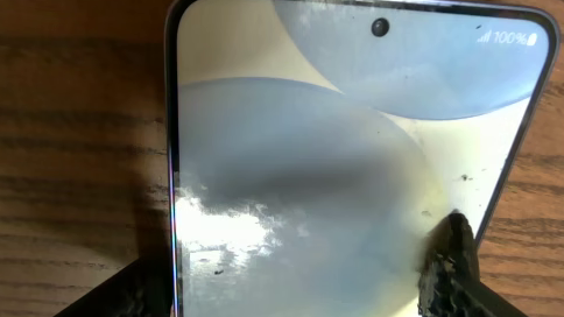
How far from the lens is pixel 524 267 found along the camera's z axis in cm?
12.0

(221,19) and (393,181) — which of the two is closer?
(221,19)

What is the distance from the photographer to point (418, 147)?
87mm

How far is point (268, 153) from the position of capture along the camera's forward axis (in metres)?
0.08

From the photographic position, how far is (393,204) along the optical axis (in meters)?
0.09

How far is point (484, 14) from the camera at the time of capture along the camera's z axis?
7.6cm

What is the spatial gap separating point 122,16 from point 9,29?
0.067 ft

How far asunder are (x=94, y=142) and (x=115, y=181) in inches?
0.40

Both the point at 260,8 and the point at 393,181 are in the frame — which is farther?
the point at 393,181

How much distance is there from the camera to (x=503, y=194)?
0.340ft

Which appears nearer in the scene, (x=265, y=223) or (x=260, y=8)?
(x=260, y=8)

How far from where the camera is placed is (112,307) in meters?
0.07

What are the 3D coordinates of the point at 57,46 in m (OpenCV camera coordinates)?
(-0.042, -0.021, 0.069)

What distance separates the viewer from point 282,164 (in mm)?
83

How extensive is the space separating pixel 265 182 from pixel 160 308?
0.137 feet

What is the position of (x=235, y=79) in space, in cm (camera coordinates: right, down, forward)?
(-0.9, -1.5, 7.4)

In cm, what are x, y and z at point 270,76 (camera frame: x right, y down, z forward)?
(-0.2, -1.6, 7.4)

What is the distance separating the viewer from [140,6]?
0.07 metres

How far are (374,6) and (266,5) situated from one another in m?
0.02

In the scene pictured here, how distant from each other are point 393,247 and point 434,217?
0.01 metres

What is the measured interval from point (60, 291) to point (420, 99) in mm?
99
